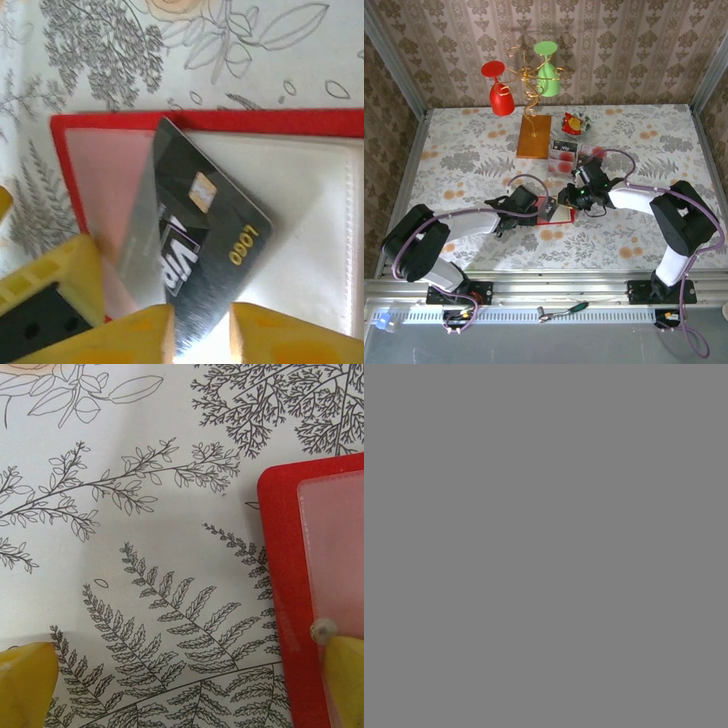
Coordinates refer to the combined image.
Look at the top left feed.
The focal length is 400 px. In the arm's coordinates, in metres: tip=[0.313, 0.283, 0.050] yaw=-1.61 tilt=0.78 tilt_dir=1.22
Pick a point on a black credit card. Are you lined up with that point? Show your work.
Black credit card: pixel (210, 233)
Where the gripper would land, going straight down: (275, 274)
Offset right in the picture ≈ -0.020 m
Offset up in the picture ≈ 0.009 m
Picture right, in the arm's axes = (cos(yaw), sin(yaw)) = (cos(-1.61), sin(-1.61)) = (-0.039, -0.999)
Picture up, in the arm's axes = (-sin(yaw), cos(yaw)) = (0.999, -0.039)
Move = offset right × picture right + offset up × picture up = -0.020 × (-0.039, -0.999) + 0.009 × (0.999, -0.039) = (0.010, 0.020) m
New position = tip + move = (0.313, 0.283) + (0.010, 0.020) = (0.323, 0.303) m
Length of the move = √(0.010² + 0.020²) = 0.022 m
Lined up (within 0.02 m)? 0.022 ≥ 0.02, so no
